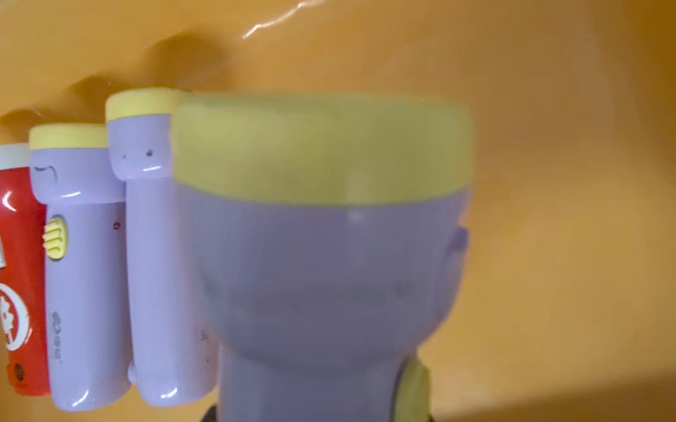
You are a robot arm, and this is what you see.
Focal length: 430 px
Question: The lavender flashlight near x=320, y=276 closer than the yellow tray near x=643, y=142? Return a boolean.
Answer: True

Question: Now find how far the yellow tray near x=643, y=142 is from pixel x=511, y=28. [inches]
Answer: Straight line: 2.3 in.

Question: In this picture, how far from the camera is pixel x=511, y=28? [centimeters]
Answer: Around 16.8 cm.

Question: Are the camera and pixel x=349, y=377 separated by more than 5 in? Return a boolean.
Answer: False

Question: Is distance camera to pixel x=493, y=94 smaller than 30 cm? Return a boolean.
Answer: True

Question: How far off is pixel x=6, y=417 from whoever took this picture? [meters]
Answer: Depth: 0.237 m.

